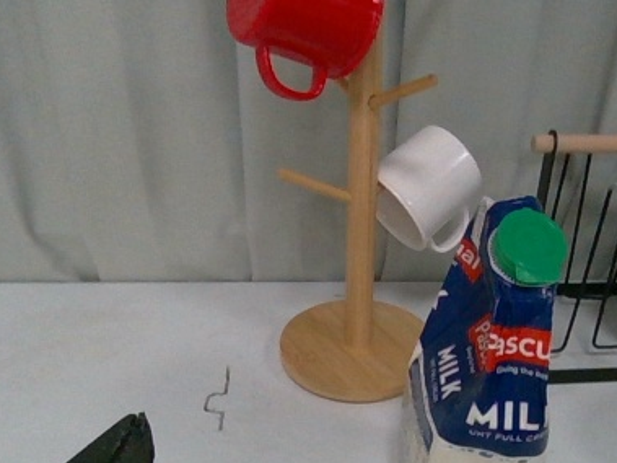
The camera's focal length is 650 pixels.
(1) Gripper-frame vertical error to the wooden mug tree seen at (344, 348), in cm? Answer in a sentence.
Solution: The up/down move of the end effector in its own frame that lines it up with the wooden mug tree seen at (344, 348) is 23.9 cm down.
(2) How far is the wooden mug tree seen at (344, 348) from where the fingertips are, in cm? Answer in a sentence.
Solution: The wooden mug tree seen at (344, 348) is 42.6 cm away.
